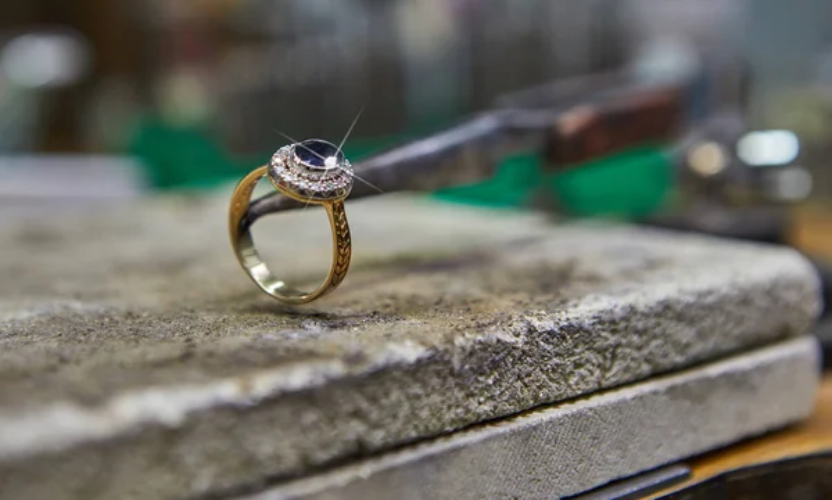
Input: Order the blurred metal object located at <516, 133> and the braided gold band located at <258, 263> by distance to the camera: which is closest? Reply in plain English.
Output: Looking at the blurred metal object located at <516, 133> and the braided gold band located at <258, 263>, what sits nearer the lens is the braided gold band.
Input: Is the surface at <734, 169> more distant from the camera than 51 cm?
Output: No
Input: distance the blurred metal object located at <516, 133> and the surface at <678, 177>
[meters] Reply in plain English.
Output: The distance separating the blurred metal object located at <516, 133> and the surface at <678, 177> is roughly 0.079 m.
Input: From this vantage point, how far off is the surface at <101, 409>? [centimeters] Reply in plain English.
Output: Looking through the camera, the surface at <101, 409> is about 16.0 cm away.
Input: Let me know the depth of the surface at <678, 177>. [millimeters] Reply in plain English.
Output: The depth of the surface at <678, 177> is 337 mm.
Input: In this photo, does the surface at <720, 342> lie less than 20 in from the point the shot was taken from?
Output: Yes
